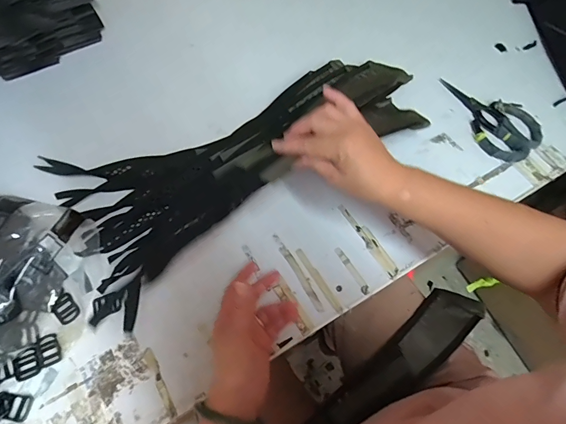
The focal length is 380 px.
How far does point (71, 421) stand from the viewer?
43.6 centimetres

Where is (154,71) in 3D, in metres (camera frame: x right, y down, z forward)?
(-0.223, -0.245, 0.659)

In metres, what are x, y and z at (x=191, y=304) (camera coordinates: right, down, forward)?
(-0.118, 0.120, 0.494)

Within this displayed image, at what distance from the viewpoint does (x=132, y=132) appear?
592 millimetres

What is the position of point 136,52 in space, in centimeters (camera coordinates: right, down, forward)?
(-25.6, -27.8, 66.3)

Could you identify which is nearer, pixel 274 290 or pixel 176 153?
pixel 274 290

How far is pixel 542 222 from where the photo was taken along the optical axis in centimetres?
37.6

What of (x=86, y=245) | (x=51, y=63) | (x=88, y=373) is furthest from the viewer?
(x=51, y=63)

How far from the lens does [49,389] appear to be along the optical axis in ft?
1.467

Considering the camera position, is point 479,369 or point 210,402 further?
point 479,369

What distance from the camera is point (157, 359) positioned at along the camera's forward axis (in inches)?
18.31

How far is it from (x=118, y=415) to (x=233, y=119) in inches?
16.75

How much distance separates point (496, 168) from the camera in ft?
1.922

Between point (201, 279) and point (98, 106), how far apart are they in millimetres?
336

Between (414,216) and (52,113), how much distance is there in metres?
0.563

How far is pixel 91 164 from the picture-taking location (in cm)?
56.6

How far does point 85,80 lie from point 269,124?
1.070ft

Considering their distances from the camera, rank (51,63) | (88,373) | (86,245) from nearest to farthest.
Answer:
(88,373)
(86,245)
(51,63)

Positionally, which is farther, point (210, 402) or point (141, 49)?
point (141, 49)

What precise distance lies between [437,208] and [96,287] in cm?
42.6

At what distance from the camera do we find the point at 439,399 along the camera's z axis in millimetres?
417

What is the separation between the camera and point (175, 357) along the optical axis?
1.532 feet

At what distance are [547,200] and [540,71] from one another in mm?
331
